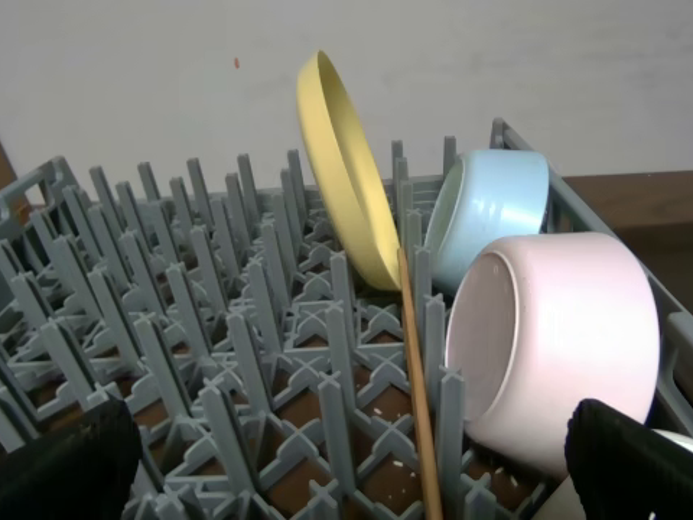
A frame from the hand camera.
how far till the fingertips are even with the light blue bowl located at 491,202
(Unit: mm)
201 mm
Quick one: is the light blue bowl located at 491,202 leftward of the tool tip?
No
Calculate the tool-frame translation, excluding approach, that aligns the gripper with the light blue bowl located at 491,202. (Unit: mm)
Right: 89 mm, down: 22 mm
